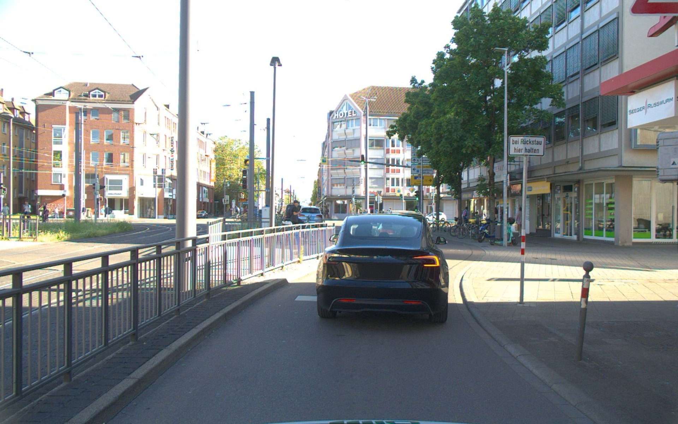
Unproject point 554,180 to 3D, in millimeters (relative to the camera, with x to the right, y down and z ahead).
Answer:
(11169, -1447, 30287)

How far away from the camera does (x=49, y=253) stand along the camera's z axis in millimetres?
17247

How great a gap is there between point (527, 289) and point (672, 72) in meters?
4.55

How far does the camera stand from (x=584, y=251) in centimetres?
2227

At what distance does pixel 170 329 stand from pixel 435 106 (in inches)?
1114

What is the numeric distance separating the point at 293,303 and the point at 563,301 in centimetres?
455

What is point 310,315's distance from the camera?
831cm

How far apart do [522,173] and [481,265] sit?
2399 cm

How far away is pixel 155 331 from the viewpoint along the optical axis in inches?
255

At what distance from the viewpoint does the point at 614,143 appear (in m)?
26.3

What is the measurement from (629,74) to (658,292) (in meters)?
4.23

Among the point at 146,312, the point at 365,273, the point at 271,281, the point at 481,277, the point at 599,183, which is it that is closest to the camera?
the point at 146,312

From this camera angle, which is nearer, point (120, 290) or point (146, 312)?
point (120, 290)

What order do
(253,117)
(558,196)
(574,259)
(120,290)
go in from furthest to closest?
(558,196) > (253,117) > (574,259) > (120,290)

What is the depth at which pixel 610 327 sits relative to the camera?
24.2 ft

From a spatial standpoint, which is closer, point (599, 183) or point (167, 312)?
point (167, 312)

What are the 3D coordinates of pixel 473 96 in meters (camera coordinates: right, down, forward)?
(6.18, -5.11, 27.43)

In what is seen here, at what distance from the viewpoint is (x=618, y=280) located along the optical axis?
12642mm

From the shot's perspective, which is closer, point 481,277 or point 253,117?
point 481,277

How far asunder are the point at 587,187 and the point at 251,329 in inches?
1018

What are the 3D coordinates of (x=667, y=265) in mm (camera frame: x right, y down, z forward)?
(9866, 1665, 17438)

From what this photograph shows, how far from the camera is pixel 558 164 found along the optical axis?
106 feet

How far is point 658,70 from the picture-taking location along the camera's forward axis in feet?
26.6
